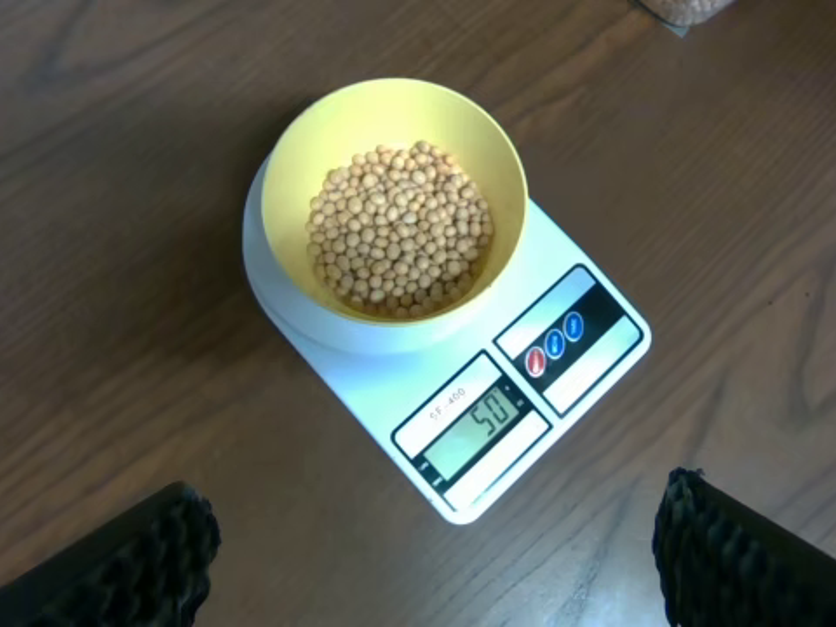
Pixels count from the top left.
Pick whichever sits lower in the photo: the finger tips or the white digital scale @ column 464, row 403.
the finger tips
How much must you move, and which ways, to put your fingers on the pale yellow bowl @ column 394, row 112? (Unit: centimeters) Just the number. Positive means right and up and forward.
-2, 4, 23
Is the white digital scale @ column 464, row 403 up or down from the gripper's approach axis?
down
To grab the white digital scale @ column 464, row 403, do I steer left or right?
right
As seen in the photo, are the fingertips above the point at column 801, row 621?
yes
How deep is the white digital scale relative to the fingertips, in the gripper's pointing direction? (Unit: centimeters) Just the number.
17
